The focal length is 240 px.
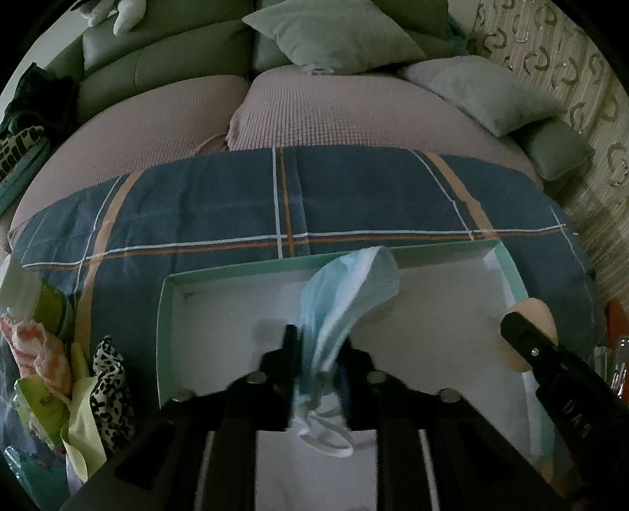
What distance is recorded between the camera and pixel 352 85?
41.2 centimetres

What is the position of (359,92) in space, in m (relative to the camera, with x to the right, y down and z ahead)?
(0.096, -0.367, 0.394)

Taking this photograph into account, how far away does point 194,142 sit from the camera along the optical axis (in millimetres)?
323

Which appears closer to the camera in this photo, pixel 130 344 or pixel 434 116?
pixel 130 344

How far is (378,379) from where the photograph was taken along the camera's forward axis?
7.9cm

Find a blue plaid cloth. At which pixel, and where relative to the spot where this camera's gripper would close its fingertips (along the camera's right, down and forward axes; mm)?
(220, 212), offset (-88, -90, 82)

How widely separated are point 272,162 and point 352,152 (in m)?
0.104

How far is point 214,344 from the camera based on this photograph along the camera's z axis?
0.154 meters

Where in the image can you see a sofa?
[165,63]

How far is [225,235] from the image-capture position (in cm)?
19.9

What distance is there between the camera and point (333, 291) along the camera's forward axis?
115 millimetres

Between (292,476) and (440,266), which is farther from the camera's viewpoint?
(440,266)

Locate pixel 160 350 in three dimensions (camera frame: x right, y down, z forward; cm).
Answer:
(-9.6, 5.0, 12.3)

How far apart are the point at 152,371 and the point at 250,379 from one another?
119mm

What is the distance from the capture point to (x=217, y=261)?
0.610ft

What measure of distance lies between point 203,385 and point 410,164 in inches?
12.92

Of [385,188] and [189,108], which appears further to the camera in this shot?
[189,108]

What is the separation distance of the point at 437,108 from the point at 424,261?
1.460 feet

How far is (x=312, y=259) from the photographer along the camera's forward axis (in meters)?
0.164
